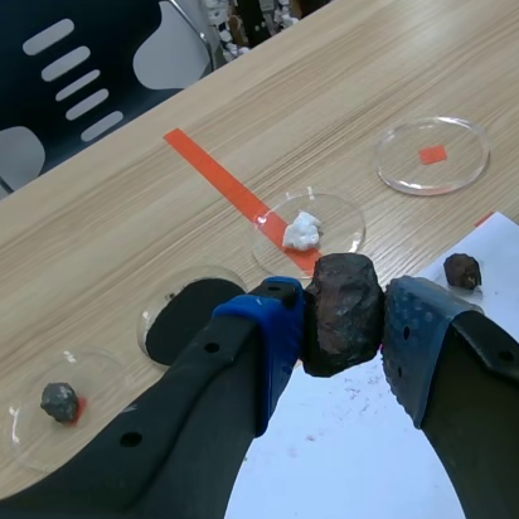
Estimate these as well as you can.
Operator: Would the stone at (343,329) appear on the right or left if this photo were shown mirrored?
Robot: left
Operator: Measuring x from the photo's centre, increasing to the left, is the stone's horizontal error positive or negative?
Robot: negative
